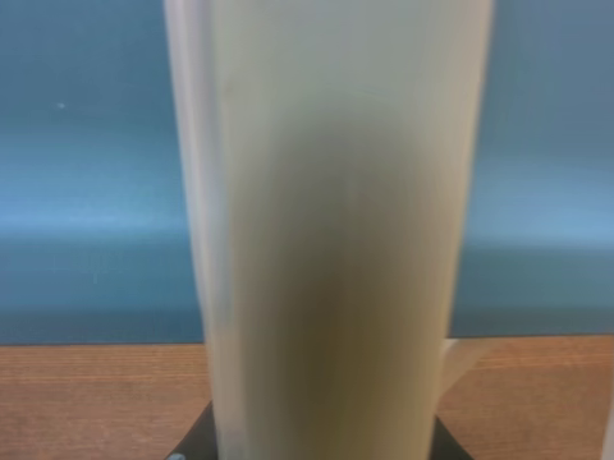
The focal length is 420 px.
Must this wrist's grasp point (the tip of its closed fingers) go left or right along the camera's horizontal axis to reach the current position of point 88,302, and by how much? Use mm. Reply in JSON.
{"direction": "left", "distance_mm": 37}

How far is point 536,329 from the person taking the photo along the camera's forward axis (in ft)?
0.248

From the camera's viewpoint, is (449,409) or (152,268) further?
(449,409)

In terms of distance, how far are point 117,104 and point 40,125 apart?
0.012 m

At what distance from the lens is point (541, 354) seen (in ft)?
1.146

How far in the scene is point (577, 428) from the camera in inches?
11.60

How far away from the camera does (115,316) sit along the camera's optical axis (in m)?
0.068

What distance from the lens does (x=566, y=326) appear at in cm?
7.6

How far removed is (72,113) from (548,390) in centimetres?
36.9

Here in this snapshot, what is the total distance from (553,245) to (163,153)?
0.065 meters

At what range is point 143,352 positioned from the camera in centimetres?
31.7

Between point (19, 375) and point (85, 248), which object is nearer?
point (85, 248)

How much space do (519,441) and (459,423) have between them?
0.041m

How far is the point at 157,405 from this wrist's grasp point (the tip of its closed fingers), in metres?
0.228

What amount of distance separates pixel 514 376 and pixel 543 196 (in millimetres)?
315

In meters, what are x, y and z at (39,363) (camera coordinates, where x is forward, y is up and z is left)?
(0.301, -0.096, 0.193)

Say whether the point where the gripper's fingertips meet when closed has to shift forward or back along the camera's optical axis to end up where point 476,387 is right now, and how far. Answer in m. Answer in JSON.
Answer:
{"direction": "forward", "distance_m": 0.219}

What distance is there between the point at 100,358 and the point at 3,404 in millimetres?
61

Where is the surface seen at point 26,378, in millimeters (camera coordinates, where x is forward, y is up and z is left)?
(290, -103, 194)

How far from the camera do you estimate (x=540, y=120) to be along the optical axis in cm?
6.4

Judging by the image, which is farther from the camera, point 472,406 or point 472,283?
point 472,406

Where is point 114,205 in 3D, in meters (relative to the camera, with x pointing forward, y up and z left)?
(0.064, 0.004, 0.029)

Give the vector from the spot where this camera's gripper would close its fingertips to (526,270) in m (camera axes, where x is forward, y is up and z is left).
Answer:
(-0.028, 0.025, -0.036)

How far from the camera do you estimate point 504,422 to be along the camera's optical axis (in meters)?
0.295

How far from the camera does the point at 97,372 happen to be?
300 mm
